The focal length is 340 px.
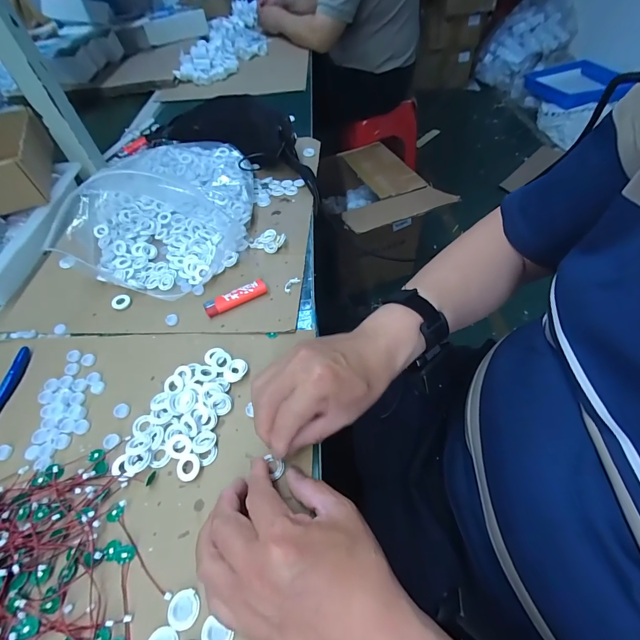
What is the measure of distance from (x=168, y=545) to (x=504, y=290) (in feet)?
1.378

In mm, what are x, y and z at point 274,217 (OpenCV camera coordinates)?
(-73, -165, 542)

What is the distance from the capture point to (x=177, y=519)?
29.3cm

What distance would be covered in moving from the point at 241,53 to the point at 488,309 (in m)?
1.129

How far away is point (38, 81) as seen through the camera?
519 mm

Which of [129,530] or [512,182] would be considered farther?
[512,182]

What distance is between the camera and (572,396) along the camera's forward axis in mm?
252

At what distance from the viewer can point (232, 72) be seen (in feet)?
3.272

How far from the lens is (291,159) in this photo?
573 mm

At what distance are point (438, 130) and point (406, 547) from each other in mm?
2398

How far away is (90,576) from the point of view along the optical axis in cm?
26.7

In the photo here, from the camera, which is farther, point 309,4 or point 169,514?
point 309,4

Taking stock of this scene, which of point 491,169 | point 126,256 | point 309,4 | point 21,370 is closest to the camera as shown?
point 21,370

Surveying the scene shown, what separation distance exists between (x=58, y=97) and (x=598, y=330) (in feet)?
2.616

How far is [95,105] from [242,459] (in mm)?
1181

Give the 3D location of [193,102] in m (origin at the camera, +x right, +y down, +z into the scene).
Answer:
(-0.341, -0.585, 0.904)

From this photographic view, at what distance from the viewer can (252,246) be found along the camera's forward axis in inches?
19.75

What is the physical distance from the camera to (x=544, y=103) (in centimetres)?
188.7

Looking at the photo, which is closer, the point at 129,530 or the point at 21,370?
the point at 129,530

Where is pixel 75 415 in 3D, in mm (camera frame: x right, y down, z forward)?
(-255, 99, 351)

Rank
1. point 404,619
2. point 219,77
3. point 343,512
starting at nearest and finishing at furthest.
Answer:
point 404,619 → point 343,512 → point 219,77

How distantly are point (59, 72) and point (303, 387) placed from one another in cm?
122.2

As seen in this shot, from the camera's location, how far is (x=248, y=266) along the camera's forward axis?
473 mm
